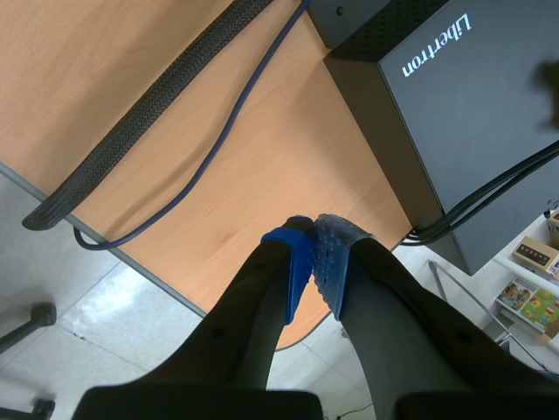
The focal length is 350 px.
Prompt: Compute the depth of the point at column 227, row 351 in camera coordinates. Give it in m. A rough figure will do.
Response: 0.06 m.

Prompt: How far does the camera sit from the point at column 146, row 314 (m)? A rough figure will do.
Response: 1.16 m.

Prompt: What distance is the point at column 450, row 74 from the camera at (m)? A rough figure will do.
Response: 0.24 m.

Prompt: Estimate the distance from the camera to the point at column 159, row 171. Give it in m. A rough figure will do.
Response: 0.27 m.

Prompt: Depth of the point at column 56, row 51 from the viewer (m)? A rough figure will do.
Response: 0.22 m.

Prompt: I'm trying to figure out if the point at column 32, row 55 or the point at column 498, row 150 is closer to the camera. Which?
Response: The point at column 32, row 55.

